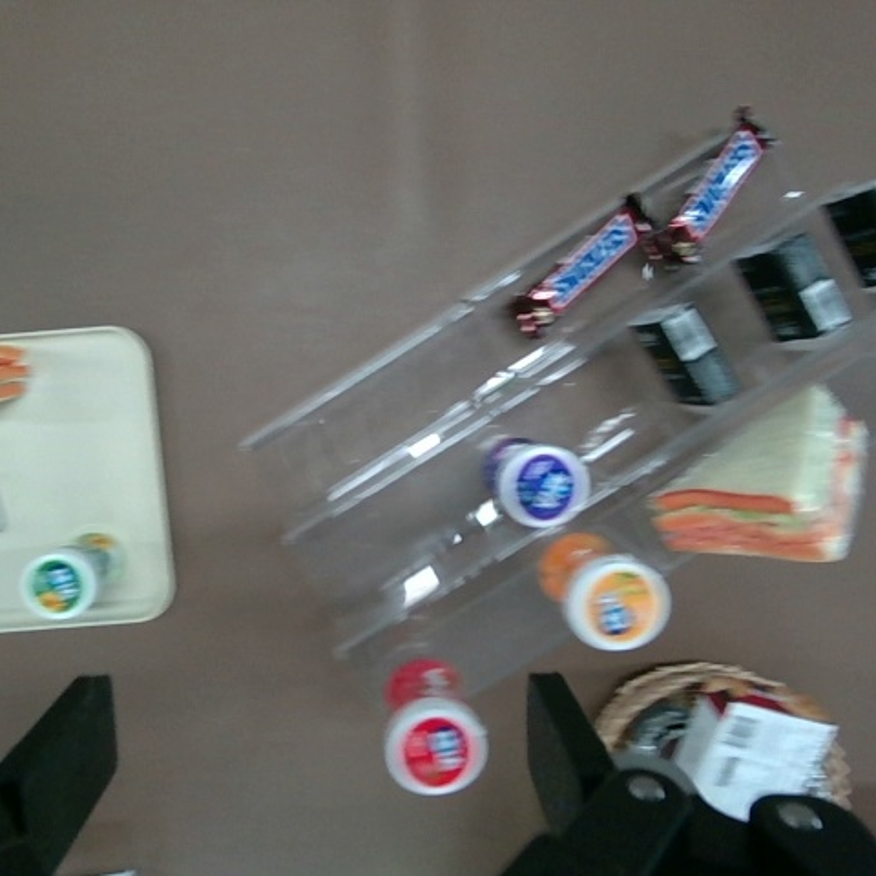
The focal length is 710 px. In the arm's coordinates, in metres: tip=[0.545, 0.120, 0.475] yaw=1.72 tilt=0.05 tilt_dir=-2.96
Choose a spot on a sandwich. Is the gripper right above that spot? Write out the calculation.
Sandwich: pixel (774, 493)
Spot straight below the gripper: (364, 457)
Gap right in the picture: about 0.238 m
Gap up in the picture: about -0.001 m
Picture right, in the arm's axes = (cos(yaw), sin(yaw)) = (cos(1.72), sin(1.72)) = (-0.149, 0.989)
Picture up, in the arm's axes = (-sin(yaw), cos(yaw)) = (-0.989, -0.149)
Move = gap right * picture right + gap up * picture up = 0.238 * (-0.149, 0.989) + (-0.001) * (-0.989, -0.149) = (-0.034, 0.236) m
Goal = tip + move = (0.545, 0.120) + (-0.034, 0.236) = (0.511, 0.356) m
Distance to move = sqrt((-0.034)^2 + 0.236^2) = 0.238 m
Lined up (within 0.02 m)? 0.238 >= 0.02, so no
